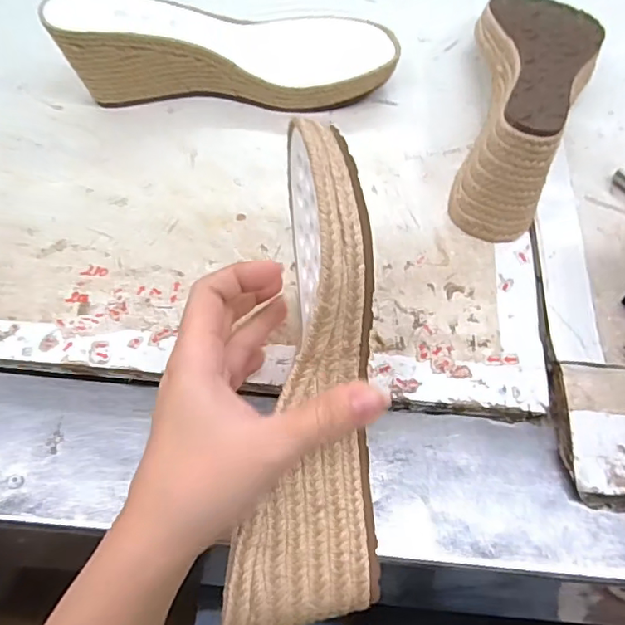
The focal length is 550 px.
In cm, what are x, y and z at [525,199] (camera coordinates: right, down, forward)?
(13.4, -7.0, 35.6)

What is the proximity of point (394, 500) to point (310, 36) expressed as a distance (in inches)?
13.50

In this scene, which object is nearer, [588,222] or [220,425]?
[220,425]

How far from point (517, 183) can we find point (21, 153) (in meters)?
0.359

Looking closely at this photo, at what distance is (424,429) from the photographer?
1.059 ft

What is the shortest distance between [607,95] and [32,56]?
483mm

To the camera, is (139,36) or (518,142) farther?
(139,36)

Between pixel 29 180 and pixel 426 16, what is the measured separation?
367 mm

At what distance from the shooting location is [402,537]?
0.949 ft

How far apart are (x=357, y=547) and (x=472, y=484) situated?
0.088m

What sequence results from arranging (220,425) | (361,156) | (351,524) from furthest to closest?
(361,156) > (351,524) > (220,425)

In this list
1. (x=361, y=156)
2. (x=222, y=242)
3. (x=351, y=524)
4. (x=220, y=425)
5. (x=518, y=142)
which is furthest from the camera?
(x=361, y=156)

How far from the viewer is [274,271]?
0.882 ft

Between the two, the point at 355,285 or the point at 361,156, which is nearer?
the point at 355,285

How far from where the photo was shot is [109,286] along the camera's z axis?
352mm

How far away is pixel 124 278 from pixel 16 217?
10.1 cm

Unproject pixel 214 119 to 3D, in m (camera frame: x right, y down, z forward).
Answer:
(-0.078, -0.151, 0.436)

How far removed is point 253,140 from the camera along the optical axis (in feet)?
1.381

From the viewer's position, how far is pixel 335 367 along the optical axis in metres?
0.267

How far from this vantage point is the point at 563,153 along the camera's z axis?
420 mm

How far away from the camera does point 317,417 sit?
0.223m

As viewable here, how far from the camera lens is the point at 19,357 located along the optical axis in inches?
12.79

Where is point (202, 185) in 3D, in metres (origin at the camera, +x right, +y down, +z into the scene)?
(-0.081, -0.092, 0.398)
